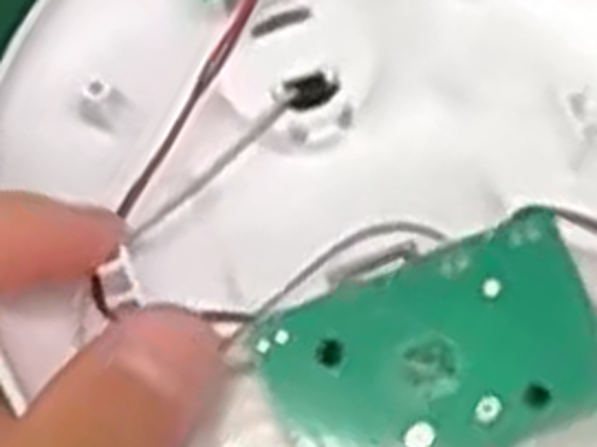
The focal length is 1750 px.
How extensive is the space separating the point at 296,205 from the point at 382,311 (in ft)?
0.102

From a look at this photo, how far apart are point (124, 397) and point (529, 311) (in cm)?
5.6

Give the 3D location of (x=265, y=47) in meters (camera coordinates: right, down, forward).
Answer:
(-0.005, -0.026, 0.260)

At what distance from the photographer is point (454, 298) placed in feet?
0.782

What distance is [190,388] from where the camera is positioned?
0.239 m

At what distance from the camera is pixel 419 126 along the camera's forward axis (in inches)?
10.38

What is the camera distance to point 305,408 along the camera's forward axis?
23.6cm

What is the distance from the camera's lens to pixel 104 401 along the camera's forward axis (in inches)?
9.15

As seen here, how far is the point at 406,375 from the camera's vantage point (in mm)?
236

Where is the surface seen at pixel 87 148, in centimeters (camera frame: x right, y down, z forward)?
(-3.2, -1.1, 26.2)

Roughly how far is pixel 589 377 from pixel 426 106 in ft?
0.170

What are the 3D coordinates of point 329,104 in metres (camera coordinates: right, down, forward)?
(0.005, -0.017, 0.257)

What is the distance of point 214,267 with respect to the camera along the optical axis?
0.858ft

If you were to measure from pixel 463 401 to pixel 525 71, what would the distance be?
0.181 ft

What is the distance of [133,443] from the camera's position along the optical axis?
233 mm

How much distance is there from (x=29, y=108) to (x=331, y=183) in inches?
1.83

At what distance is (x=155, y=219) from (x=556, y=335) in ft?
0.202

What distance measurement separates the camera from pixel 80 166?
0.262 metres
